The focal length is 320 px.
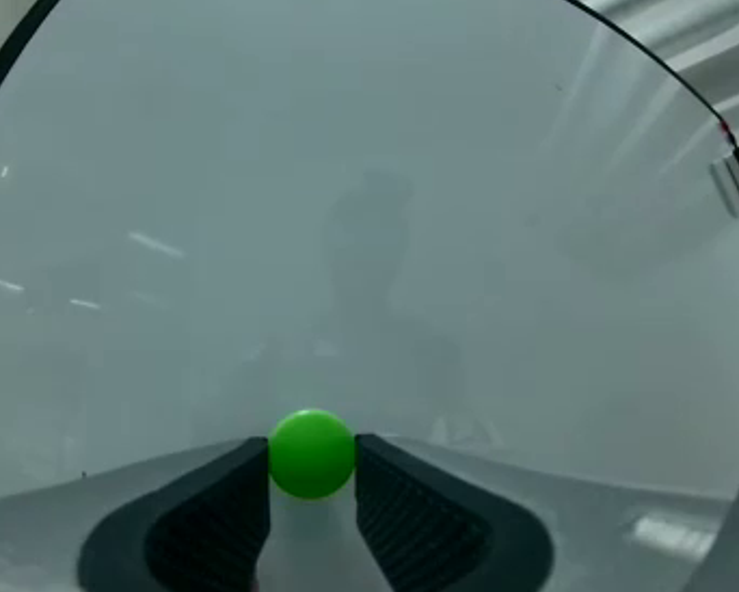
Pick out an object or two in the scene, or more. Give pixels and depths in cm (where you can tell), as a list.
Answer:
- small green round magnet (310, 454)
- big whiteboard (359, 186): 14.0 cm

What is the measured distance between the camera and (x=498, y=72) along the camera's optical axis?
20.1 centimetres

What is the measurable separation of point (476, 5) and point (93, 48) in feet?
0.977

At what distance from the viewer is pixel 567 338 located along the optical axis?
16.4 cm

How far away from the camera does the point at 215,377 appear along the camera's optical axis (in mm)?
105

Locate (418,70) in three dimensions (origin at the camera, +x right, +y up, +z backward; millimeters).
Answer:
(34, 134, -173)

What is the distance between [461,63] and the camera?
189 mm

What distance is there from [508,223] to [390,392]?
0.105 m

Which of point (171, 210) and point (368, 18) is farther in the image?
point (368, 18)

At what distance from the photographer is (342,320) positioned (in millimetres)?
125

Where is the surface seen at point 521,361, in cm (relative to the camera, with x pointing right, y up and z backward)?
(7.1, -3.1, -15.0)

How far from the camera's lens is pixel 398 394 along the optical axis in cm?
12.7

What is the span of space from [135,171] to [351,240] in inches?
3.81

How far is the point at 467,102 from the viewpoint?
180 mm

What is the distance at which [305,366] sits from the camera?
0.383 ft

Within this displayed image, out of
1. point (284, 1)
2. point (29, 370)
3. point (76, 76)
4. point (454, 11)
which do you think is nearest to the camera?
point (29, 370)

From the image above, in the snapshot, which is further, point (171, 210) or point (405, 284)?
point (405, 284)

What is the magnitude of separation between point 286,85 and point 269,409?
0.492 feet
